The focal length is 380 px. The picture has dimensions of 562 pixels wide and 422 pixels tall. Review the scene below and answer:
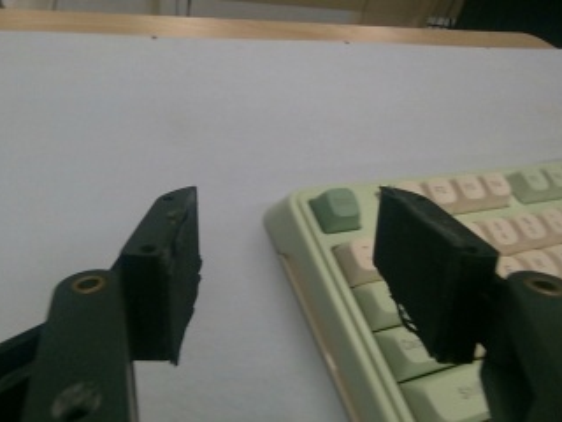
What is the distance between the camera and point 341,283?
0.156 m

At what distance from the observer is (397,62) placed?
397 millimetres

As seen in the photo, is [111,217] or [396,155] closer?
[111,217]

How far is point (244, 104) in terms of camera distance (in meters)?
0.285

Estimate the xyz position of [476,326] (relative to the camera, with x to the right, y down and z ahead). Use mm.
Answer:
(39, 23, 79)

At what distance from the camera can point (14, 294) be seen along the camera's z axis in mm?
149

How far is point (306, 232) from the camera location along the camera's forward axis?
6.72 inches

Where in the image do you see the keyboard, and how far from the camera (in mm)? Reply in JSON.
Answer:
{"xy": [545, 196], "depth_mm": 221}

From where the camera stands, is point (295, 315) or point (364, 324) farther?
point (295, 315)

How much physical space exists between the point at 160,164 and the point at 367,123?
0.165m

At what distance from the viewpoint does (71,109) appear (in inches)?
9.42

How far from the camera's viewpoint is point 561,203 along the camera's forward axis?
22.5 cm

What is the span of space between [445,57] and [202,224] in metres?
0.369

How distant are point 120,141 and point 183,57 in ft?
0.414

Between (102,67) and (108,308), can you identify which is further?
(102,67)

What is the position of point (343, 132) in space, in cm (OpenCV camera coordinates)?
(4.5, -5.8, 28.6)

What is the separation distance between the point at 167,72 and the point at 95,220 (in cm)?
15.9

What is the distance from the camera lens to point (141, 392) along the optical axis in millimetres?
135
